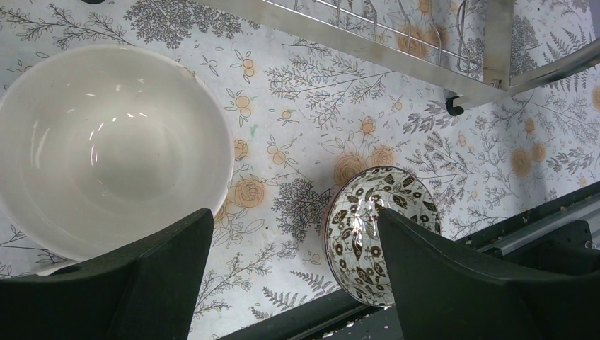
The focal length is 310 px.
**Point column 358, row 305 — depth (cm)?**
About 30.8 centimeters

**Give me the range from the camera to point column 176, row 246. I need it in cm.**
About 10.4 centimeters

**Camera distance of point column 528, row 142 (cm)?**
About 41.0 centimeters

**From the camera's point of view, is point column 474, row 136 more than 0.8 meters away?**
Nope

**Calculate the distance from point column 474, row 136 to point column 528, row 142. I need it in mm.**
About 100 millimeters

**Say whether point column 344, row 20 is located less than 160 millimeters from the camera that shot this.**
Nope

